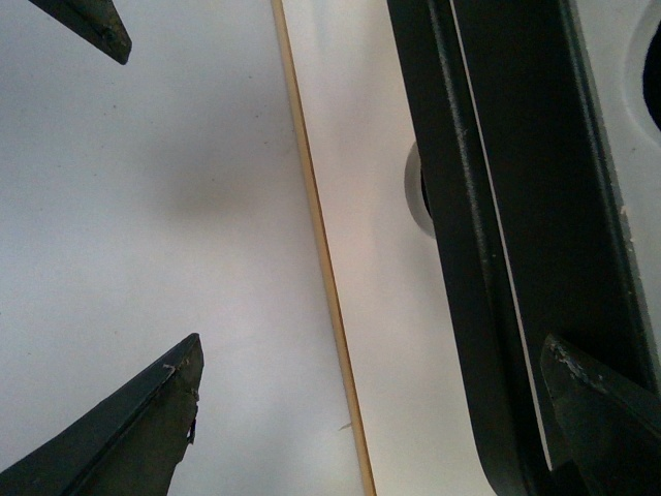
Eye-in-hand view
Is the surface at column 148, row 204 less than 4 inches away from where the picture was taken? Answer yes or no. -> no
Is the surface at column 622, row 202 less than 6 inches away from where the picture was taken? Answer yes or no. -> yes
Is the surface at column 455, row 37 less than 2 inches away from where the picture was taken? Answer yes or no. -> no
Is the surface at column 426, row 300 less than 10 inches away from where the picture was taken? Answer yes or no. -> yes
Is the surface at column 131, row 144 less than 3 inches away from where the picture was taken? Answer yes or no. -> no
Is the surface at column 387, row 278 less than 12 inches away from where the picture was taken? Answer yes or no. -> yes
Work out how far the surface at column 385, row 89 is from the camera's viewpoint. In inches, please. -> about 6.3 inches
